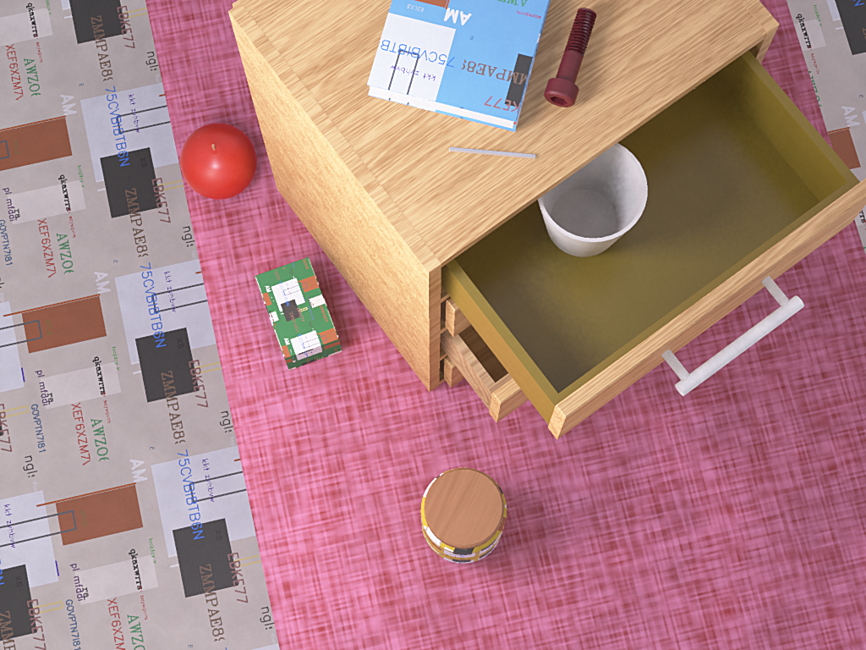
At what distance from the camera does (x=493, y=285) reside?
4.468 ft

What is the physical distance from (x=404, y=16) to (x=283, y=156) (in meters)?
0.286

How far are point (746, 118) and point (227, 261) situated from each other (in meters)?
0.572

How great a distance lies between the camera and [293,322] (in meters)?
1.633

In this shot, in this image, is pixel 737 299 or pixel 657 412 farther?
pixel 657 412

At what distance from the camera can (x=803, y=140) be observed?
1334 millimetres

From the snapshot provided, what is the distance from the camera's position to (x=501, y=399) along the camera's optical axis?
146.1cm

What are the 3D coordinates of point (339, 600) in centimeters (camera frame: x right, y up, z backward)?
(-9.0, -26.6, -162.0)

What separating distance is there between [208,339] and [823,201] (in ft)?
4.276

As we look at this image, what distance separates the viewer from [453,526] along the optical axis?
5.016ft

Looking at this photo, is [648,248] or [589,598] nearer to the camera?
[648,248]

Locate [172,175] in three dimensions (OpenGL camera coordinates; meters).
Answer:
(-0.390, 0.223, -2.503)

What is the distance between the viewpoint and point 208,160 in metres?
1.659

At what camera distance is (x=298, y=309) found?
5.370 ft

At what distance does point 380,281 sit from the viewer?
1.500 metres

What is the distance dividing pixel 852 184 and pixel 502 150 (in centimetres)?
27.6

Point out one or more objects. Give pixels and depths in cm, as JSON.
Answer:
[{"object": "bolt", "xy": [571, 61], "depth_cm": 128.1}, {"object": "jar", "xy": [463, 515], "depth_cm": 153.2}]

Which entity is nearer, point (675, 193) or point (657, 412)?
point (675, 193)
